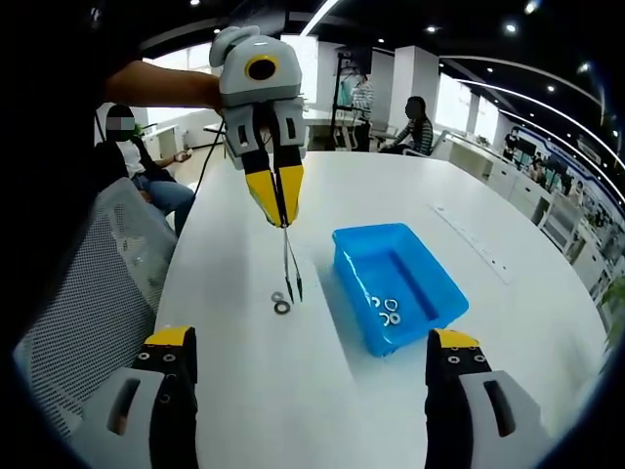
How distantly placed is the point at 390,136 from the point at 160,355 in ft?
12.395

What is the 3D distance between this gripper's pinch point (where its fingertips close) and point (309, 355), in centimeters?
9.1

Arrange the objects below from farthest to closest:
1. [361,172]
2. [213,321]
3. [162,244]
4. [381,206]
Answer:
[361,172]
[381,206]
[162,244]
[213,321]

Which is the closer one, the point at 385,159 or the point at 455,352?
the point at 455,352

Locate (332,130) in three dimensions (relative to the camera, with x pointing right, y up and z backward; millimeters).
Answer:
(185, 1074, -1843)

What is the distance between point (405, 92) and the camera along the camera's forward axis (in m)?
3.004

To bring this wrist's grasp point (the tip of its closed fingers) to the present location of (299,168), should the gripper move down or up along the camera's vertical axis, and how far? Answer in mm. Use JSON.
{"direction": "up", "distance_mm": 120}

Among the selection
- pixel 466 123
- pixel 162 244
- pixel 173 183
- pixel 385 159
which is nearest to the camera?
pixel 162 244

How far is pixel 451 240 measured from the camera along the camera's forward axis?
36.0cm

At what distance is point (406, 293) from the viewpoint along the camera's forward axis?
10.11 inches

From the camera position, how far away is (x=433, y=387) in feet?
0.199

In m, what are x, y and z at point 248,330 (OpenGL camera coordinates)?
(-0.074, -0.105, -0.209)

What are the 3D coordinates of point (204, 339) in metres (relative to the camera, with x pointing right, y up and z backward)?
(-0.125, -0.115, -0.191)

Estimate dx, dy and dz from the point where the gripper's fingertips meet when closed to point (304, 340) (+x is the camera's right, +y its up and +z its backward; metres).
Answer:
(-0.015, -0.049, -0.080)

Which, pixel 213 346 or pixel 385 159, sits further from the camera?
pixel 385 159

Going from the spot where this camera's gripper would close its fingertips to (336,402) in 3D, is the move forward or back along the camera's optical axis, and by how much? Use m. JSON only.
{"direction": "forward", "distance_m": 0.026}

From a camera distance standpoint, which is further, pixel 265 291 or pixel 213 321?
pixel 265 291

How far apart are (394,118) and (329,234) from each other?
4.315 metres

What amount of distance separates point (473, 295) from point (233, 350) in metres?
0.350

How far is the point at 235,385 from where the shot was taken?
15.6 centimetres

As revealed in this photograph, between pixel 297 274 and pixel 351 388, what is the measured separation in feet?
0.521

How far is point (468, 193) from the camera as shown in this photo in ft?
1.927

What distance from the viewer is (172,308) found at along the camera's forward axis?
0.707 feet

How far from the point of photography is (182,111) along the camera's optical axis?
305.8cm

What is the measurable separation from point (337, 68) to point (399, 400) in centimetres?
219.3

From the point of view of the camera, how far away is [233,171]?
0.590 meters

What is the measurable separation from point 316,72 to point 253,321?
4.514m
